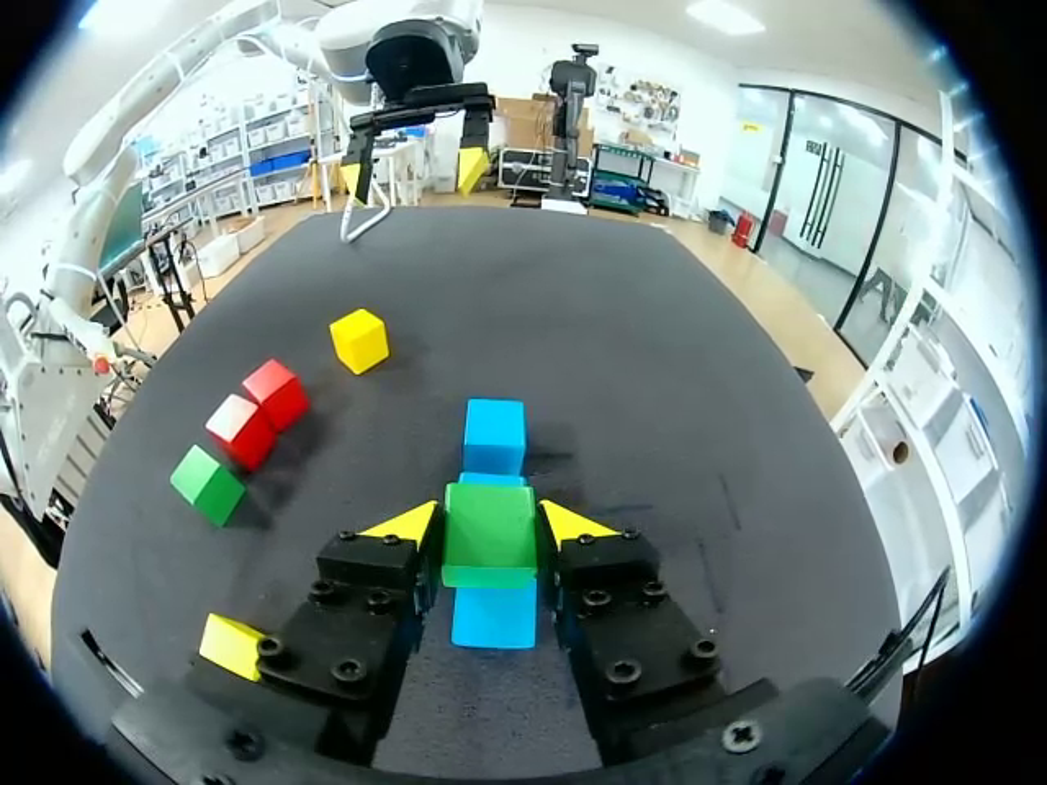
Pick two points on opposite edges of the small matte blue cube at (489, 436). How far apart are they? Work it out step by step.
Real span ≈ 2.9 cm
Edges: (466, 435), (526, 439)
Apparent span = √((526 - 466)² + (439 - 435)²) = 60 px
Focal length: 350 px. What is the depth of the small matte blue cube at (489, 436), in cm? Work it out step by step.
Distance = focal length × real span / apparent span = 350 × 2.9 / 60 = 16.9 cm
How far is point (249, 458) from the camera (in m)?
0.163
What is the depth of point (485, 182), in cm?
345.7
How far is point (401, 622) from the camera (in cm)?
5.9
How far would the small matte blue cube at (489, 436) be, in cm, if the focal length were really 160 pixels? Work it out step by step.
Distance = focal length × real span / apparent span = 160 × 2.9 / 60 = 7.7 cm
